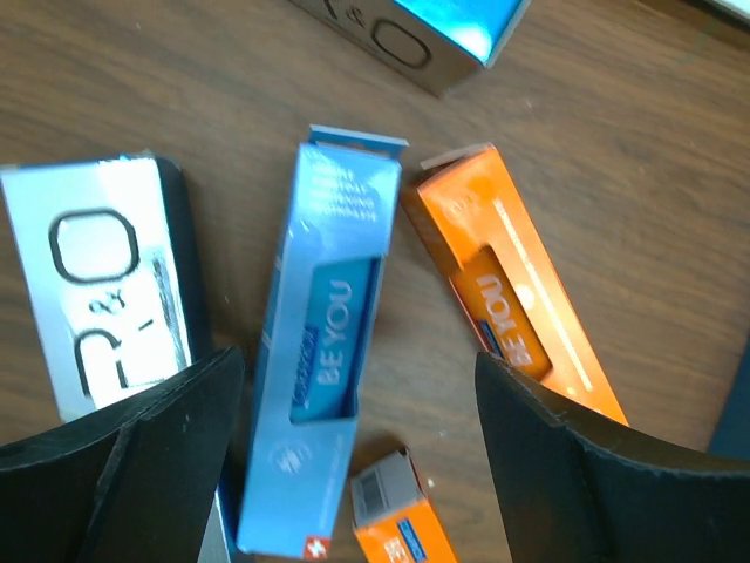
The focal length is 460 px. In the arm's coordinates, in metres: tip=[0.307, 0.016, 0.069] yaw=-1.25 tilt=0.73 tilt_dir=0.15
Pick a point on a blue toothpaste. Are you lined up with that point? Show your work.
Blue toothpaste: at (340, 290)
Spot straight below the gripper: (348, 336)
Offset right in the picture ≈ -0.003 m
Offset up in the picture ≈ 0.019 m
Picture right, in the arm's axes = (cos(yaw), sin(yaw)) = (cos(-1.25), sin(-1.25)) = (0.315, -0.949)
Picture up, in the arm's axes = (-sin(yaw), cos(yaw)) = (0.949, 0.315)
Move = offset right · picture right + offset up · picture up = -0.003 · (0.315, -0.949) + 0.019 · (0.949, 0.315) = (0.017, 0.009) m
New position = tip + move = (0.307, 0.016) + (0.017, 0.009) = (0.324, 0.025) m
Distance to move = √(0.017² + 0.009²) = 0.019 m
Lined up (within 0.02 m)? 0.019 < 0.02, so yes
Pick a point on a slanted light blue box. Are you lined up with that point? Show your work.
Slanted light blue box: at (436, 41)
Spot straight below the gripper: (348, 336)
Offset right in the picture ≈ 0.027 m
Offset up in the picture ≈ 0.105 m
Picture right, in the arm's axes = (cos(yaw), sin(yaw)) = (cos(-1.25), sin(-1.25)) = (0.315, -0.949)
Picture up, in the arm's axes = (-sin(yaw), cos(yaw)) = (0.949, 0.315)
Move = offset right · picture right + offset up · picture up = 0.027 · (0.315, -0.949) + 0.105 · (0.949, 0.315) = (0.108, 0.007) m
New position = tip + move = (0.307, 0.016) + (0.108, 0.007) = (0.415, 0.023) m
Distance to move = √(0.108² + 0.007²) = 0.108 m
Lined up (within 0.02 m)? 0.108 ≥ 0.02, so no
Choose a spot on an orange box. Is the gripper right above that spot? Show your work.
Orange box: at (396, 524)
Spot straight below the gripper: (348, 336)
Offset right in the picture ≈ 0.018 m
Offset up in the picture ≈ -0.076 m
Picture right, in the arm's axes = (cos(yaw), sin(yaw)) = (cos(-1.25), sin(-1.25)) = (0.315, -0.949)
Picture up, in the arm's axes = (-sin(yaw), cos(yaw)) = (0.949, 0.315)
Move = offset right · picture right + offset up · picture up = 0.018 · (0.315, -0.949) + (-0.076) · (0.949, 0.315) = (-0.066, -0.041) m
New position = tip + move = (0.307, 0.016) + (-0.066, -0.041) = (0.241, -0.025) m
Distance to move = √((-0.066)² + (-0.041)²) = 0.078 m
Lined up (within 0.02 m)? 0.078 ≥ 0.02, so no
